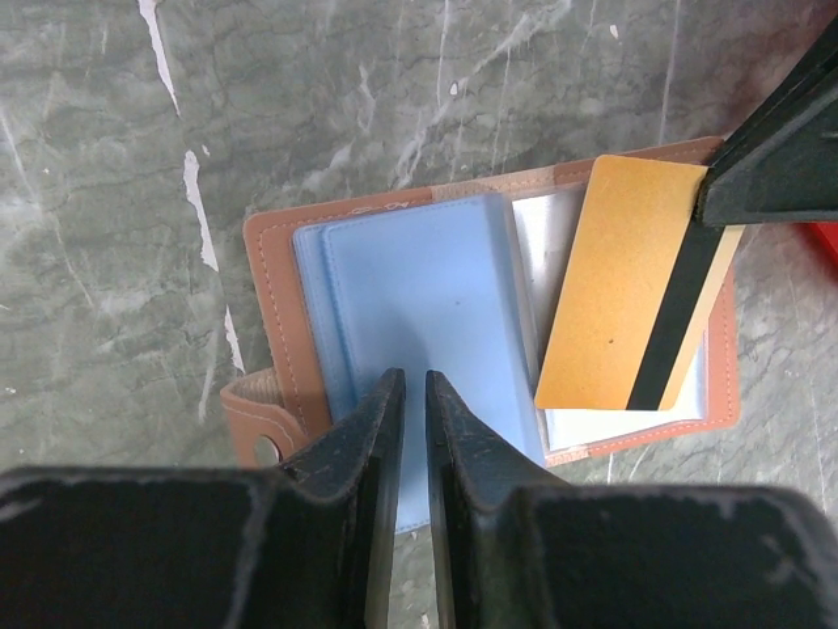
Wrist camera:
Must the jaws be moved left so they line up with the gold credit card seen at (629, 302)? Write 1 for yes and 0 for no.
0
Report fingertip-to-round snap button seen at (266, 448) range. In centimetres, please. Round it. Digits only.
5
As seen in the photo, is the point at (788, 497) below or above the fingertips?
below
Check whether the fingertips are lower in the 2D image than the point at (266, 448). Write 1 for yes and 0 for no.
0
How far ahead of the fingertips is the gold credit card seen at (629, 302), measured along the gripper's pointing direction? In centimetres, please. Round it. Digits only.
3
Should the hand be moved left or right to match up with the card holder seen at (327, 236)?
left
